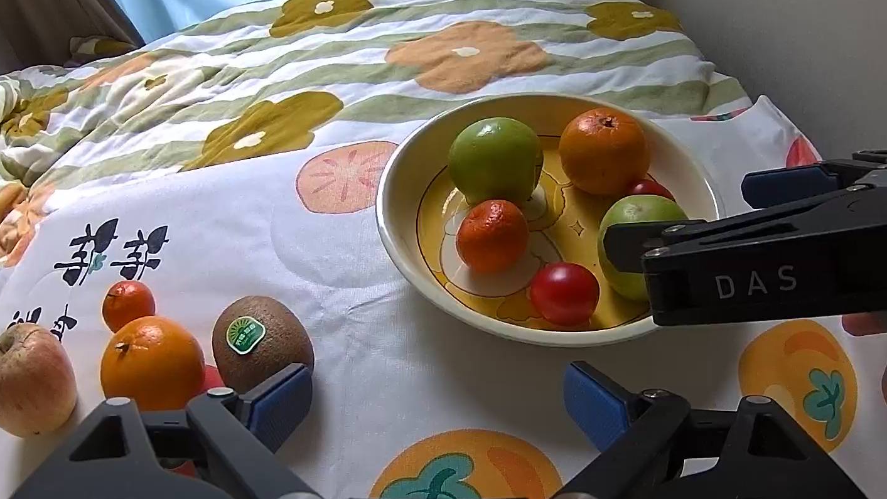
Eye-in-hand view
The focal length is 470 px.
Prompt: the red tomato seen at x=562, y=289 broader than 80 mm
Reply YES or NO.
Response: NO

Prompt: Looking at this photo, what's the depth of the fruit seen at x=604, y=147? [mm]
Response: It's roughly 257 mm from the lens.

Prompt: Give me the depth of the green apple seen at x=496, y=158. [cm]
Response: 25 cm.

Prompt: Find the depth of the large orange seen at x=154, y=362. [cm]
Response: It's 19 cm away.

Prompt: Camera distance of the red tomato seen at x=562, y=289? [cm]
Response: The camera is 22 cm from the red tomato seen at x=562, y=289.

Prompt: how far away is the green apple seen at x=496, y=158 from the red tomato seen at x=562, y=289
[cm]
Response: Looks like 8 cm.

